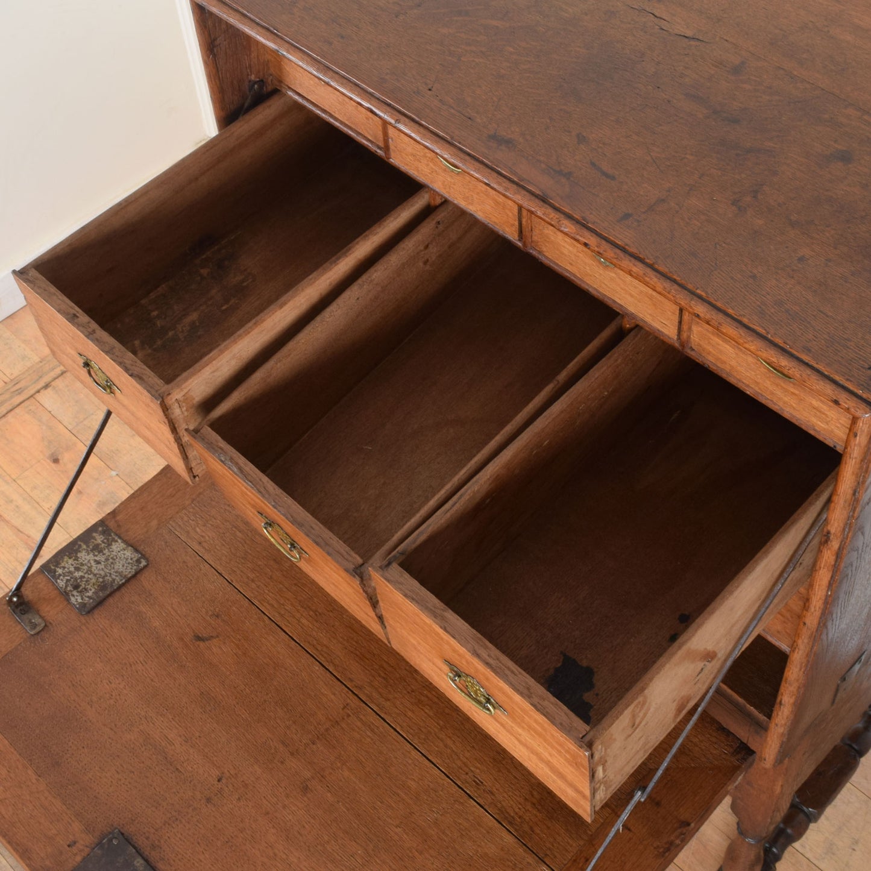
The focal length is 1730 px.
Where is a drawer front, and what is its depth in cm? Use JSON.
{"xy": [483, 680], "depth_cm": 143.0}
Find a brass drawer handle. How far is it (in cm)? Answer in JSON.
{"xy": [473, 691], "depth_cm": 146.5}
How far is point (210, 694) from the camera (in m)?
1.788
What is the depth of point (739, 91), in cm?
143.7
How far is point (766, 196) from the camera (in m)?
1.363
